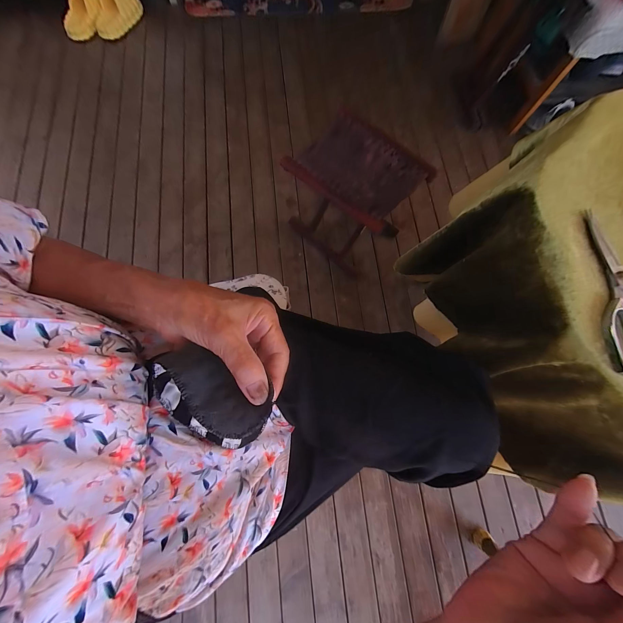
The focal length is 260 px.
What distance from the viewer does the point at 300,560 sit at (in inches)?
26.85

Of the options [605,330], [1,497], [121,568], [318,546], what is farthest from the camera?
[318,546]

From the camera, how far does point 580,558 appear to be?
0.436 feet

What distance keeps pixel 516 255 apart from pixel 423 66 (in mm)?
1129

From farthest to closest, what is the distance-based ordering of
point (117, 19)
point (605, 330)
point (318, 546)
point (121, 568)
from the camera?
point (117, 19) → point (318, 546) → point (605, 330) → point (121, 568)

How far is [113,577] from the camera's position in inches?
6.91

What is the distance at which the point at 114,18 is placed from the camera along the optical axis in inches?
35.46

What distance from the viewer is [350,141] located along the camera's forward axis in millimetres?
648

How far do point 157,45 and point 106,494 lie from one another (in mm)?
1418

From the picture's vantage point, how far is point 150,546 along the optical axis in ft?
0.70

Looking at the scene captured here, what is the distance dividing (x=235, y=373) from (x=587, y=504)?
0.724 ft

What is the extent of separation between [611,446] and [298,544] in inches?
28.10

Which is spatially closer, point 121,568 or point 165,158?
point 121,568

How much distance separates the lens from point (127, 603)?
0.609 feet

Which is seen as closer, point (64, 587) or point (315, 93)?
point (64, 587)

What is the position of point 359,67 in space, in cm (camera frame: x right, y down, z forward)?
(18.0, -91.8, 99.0)

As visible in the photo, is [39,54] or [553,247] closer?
[553,247]

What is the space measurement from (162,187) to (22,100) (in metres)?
0.63

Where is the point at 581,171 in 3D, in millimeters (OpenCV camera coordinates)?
(331, -172, 322)

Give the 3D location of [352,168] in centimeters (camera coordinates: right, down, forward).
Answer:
(9.7, -33.9, 62.5)

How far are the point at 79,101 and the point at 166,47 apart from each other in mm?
371

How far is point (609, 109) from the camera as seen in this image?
34.7cm

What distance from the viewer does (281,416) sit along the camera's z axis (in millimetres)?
304
